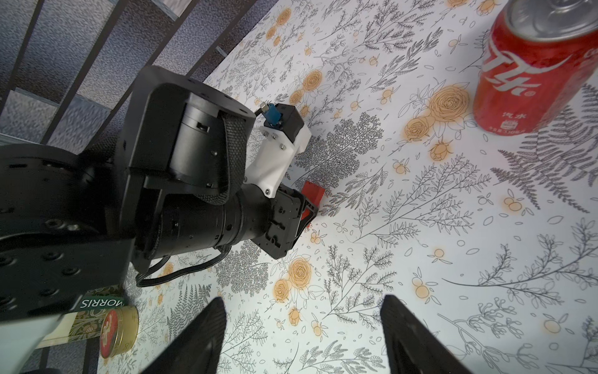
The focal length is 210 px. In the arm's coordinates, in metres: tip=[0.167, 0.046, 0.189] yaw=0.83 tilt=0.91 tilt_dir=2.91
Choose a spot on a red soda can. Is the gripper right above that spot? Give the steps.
Red soda can: at (540, 55)
Going straight down, the gripper lands at: (386, 277)
Offset right in the image ≈ 0.132 m
Offset up in the image ≈ 0.141 m
Image right, in the arm's axes = (cos(yaw), sin(yaw)) = (cos(0.83), sin(0.83)) = (0.675, 0.738)
Image up, in the arm's axes = (-sin(yaw), cos(yaw)) = (-0.738, 0.675)
Move = offset right × image right + offset up × image up = 0.132 × (0.675, 0.738) + 0.141 × (-0.738, 0.675) = (-0.015, 0.193) m
Target = tip + move = (0.167, 0.046) + (-0.015, 0.193) = (0.152, 0.239) m
Distance to move = √((-0.015)² + 0.193²) = 0.194 m
Lined up (within 0.02 m)? 0.194 ≥ 0.02, so no
